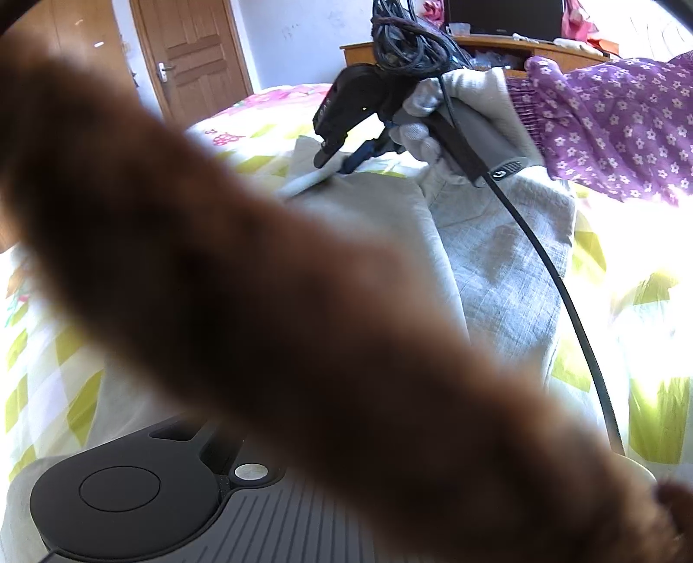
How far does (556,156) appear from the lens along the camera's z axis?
17.7 cm

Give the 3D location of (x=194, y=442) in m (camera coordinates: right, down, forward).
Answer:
(-0.037, 0.035, 0.067)

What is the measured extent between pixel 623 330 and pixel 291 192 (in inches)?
12.42

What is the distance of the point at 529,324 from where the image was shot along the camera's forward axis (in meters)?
0.16

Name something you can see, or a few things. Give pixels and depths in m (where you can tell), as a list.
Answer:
- black cable [569, 303]
- door [190, 56]: 1.922 m
- dresser [498, 43]: 0.845 m

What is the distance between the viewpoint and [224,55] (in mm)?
2139

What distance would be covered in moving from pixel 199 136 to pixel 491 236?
76.7cm

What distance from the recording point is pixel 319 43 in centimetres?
182.4

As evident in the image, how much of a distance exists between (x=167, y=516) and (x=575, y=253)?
271 mm

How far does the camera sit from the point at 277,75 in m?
2.30

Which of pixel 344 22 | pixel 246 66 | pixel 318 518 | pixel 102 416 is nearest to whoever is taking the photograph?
pixel 318 518

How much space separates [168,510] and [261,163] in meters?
0.46

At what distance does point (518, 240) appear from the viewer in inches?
8.50

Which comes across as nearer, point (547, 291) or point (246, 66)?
point (547, 291)

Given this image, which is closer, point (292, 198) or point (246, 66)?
point (292, 198)

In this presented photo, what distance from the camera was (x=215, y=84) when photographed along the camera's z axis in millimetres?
2237

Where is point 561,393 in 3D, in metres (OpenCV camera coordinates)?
(0.108, 0.047, 0.133)

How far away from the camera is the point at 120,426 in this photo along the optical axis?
14.1 cm
